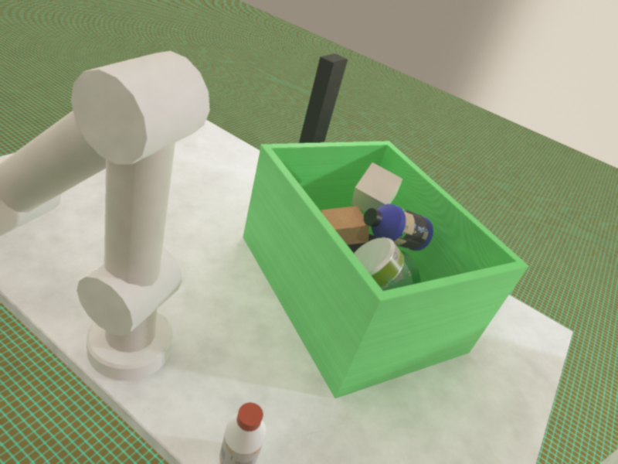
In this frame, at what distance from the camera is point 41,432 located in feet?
4.586

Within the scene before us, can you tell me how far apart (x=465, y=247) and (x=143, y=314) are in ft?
1.811

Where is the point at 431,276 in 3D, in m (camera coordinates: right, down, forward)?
(0.240, 0.087, 0.931)

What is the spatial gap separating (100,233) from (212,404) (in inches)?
16.56

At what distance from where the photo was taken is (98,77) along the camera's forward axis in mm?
429

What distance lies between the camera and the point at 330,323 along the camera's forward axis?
0.726 m

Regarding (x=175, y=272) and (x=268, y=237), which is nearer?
(x=175, y=272)

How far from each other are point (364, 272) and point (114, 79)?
385 mm

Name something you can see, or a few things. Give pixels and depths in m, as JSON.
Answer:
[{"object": "box", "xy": [348, 224], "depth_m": 0.804}, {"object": "block", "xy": [375, 188], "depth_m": 0.842}, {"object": "bottle", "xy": [243, 436], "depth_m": 0.557}, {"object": "can", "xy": [381, 260], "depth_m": 0.687}]

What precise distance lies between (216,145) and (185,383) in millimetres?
739

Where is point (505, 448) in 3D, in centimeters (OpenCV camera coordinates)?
(30.6, 33.7, 74.0)

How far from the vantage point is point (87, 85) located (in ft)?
1.442

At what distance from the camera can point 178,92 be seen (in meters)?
0.468

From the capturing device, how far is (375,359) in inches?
28.25

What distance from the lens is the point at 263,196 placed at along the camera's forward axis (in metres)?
0.886

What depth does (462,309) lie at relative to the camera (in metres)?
0.747

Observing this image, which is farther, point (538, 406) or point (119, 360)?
point (538, 406)

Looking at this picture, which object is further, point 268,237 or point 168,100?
point 268,237
